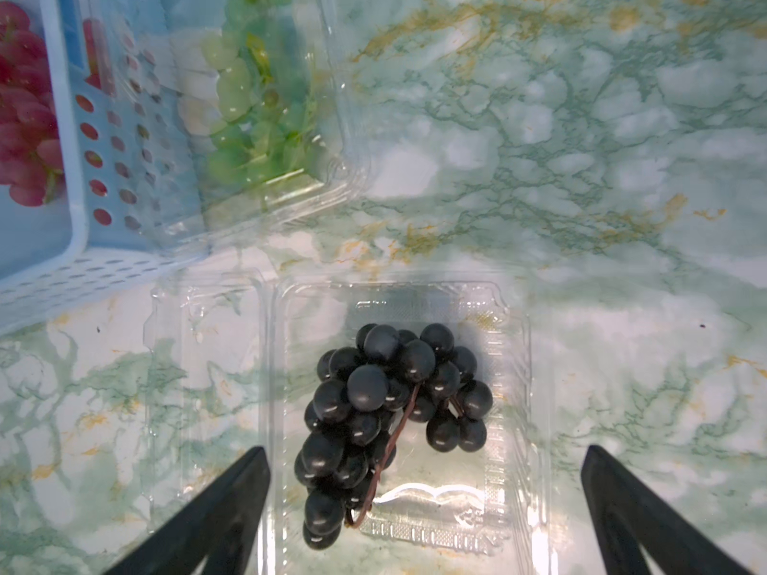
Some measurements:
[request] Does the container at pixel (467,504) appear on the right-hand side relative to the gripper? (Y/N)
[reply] Y
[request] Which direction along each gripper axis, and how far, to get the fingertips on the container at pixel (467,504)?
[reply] 2.9 cm to the right, then 10.5 cm down, then 5.2 cm forward
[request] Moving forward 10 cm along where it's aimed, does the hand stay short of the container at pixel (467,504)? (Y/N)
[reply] N
